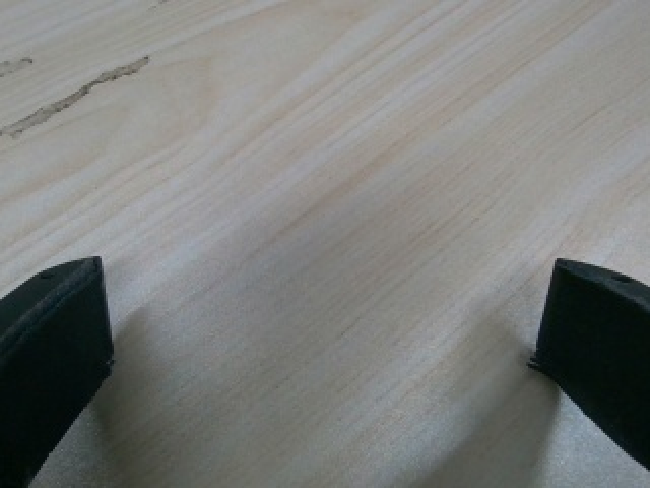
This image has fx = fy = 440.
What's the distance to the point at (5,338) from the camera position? approximately 5.6 cm
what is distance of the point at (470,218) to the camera approximately 12.5 cm
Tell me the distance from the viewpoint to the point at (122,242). approximately 11.3 cm
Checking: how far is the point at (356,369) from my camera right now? approximately 10.5 cm
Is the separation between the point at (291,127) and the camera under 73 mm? nope
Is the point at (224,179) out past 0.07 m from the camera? yep
